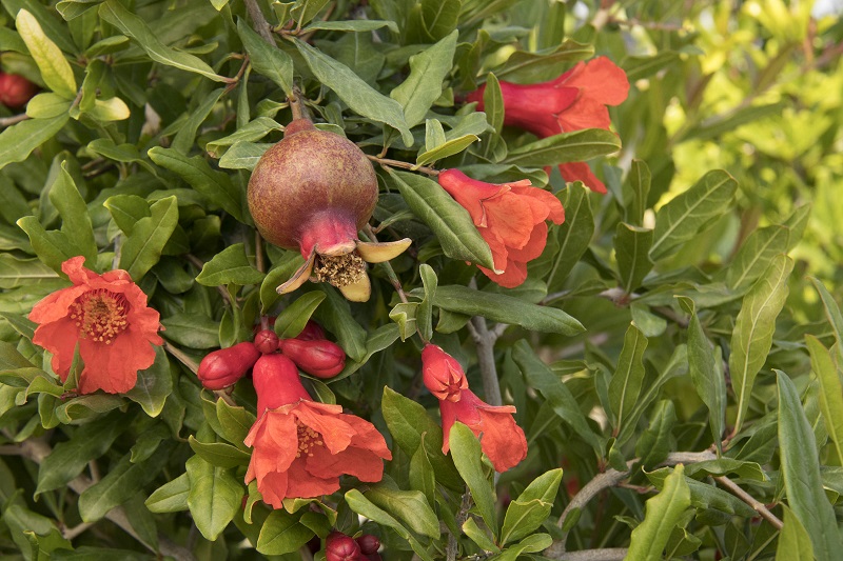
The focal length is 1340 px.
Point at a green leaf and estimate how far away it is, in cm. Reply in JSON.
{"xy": [757, 331], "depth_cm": 46.9}
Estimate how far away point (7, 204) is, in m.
0.50
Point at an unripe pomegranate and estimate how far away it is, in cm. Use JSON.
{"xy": [319, 207], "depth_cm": 41.1}
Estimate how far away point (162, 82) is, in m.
0.52
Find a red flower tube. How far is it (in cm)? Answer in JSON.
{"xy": [565, 107], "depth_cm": 50.7}
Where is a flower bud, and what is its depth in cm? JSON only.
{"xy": [315, 356], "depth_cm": 44.2}
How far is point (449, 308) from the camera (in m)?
0.46
